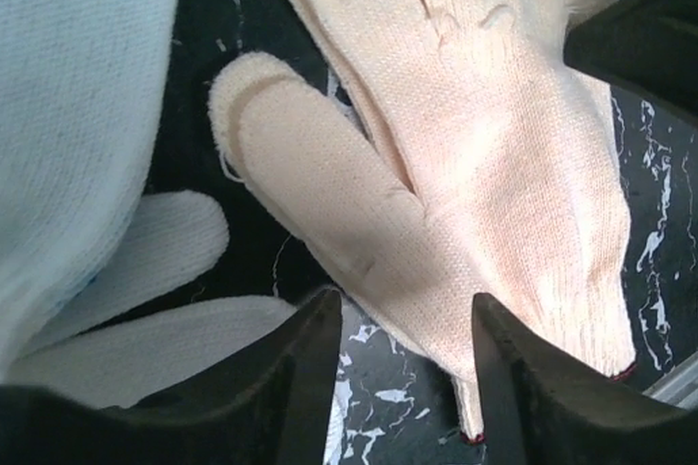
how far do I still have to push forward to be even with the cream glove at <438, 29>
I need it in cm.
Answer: Approximately 6.8 centimetres.
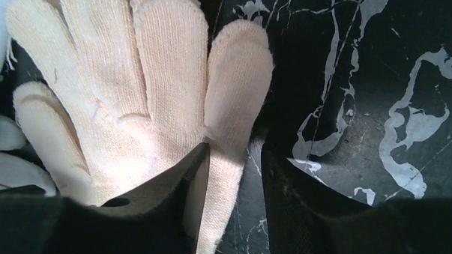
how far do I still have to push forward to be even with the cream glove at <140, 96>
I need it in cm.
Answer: Approximately 1.4 centimetres.
